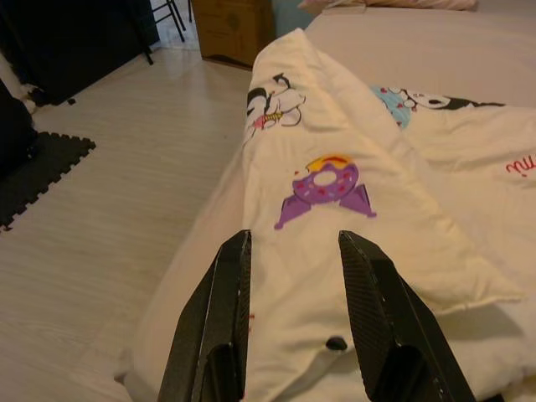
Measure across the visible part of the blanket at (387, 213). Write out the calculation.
True size ≈ 33.6 cm
Endpoints: (243, 216), (490, 212)
Size in pixels = √((490 - 243)² + (216 - 212)²) = 247 px
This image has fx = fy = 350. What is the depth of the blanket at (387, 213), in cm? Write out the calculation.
Distance from the camera = focal length × true size / size in pixels = 350 × 33.6 / 247 = 47.6 cm
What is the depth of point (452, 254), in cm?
31.0
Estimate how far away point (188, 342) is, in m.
0.070
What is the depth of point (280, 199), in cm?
43.5
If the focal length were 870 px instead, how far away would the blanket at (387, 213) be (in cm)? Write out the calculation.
Distance from the camera = focal length × true size / size in pixels = 870 × 33.6 / 247 = 118.3 cm
